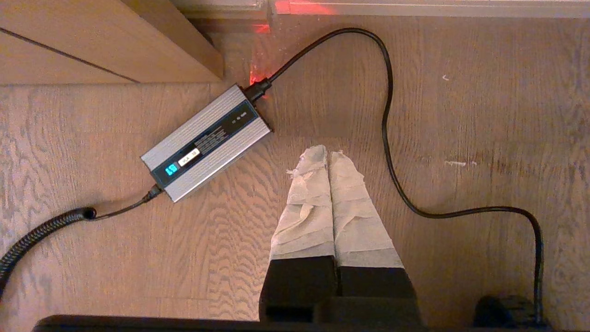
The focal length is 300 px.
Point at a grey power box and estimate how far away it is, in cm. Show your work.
Location: (215, 136)
Edges: (157, 182), (254, 107)
Size in pixels = √((254 - 157)² + (182 - 107)²) = 123 px
Physical size ≈ 21.2 cm
Distance = focal length × physical size / size in pixels = 300 × 21.2 / 123 = 51.7 cm
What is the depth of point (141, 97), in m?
0.559
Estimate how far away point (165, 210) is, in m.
0.575
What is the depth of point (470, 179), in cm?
55.1
